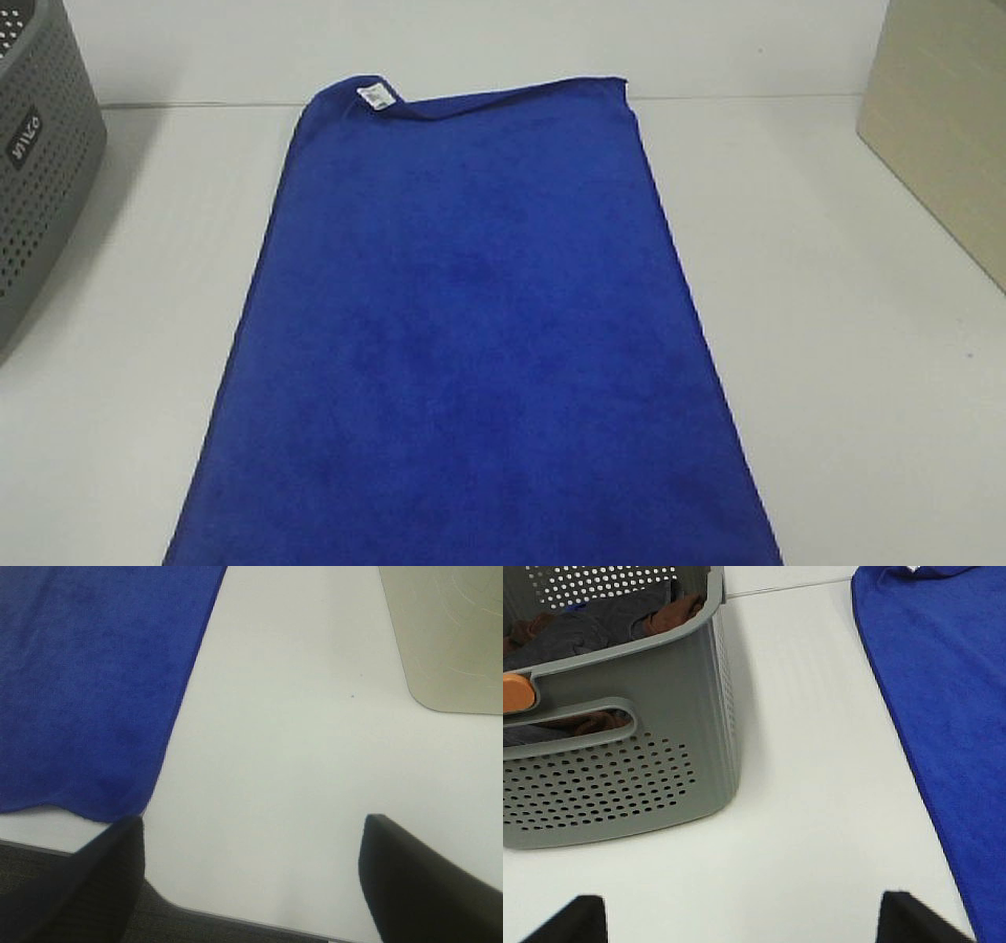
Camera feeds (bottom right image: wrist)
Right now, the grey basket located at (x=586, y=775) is 11 inches from the gripper tips.
